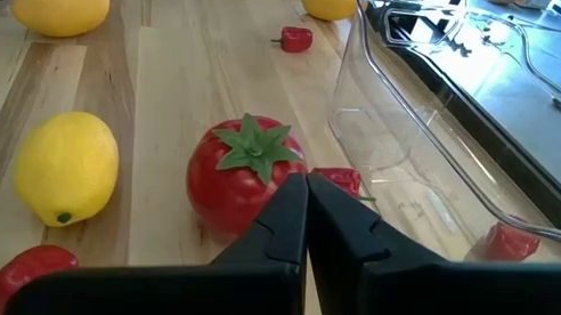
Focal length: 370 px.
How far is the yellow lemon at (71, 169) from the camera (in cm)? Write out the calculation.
True size ≈ 5.5 cm
Endpoints: (34, 130), (105, 205)
Size in pixels = √((105 − 34)² + (205 − 130)²) = 103 px
Distance from the camera = focal length × true size / size in pixels = 370 × 5.5 / 103 = 19.8 cm
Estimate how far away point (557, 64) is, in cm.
309.8
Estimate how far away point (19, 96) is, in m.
0.270
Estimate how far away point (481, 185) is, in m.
0.317
